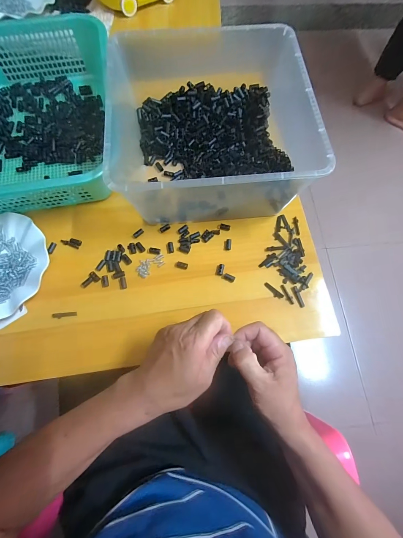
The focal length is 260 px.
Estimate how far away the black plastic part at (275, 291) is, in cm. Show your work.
Endpoints: (264, 283), (282, 298)
Real span: about 3.9 cm
Span in pixels = sqrt((282 - 264)^2 + (298 - 283)^2) = 23 px
Depth = focal length * real span / span in pixels = 260 * 3.9 / 23 = 44.1 cm
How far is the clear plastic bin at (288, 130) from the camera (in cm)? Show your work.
Endpoints: (103, 157), (336, 159)
Real span: about 39.4 cm
Span in pixels = sqrt((336 - 103)^2 + (159 - 157)^2) = 233 px
Depth = focal length * real span / span in pixels = 260 * 39.4 / 233 = 44.0 cm
